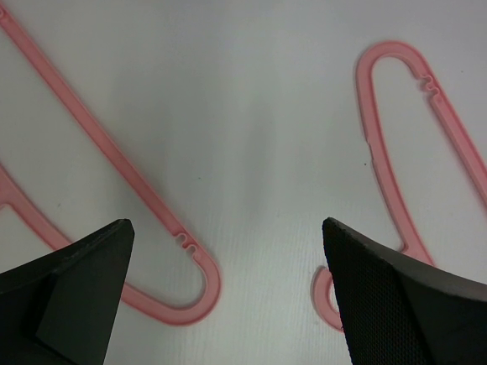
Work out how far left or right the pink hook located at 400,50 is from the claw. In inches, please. 7.3 inches right
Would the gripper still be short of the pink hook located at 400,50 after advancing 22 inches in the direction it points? No
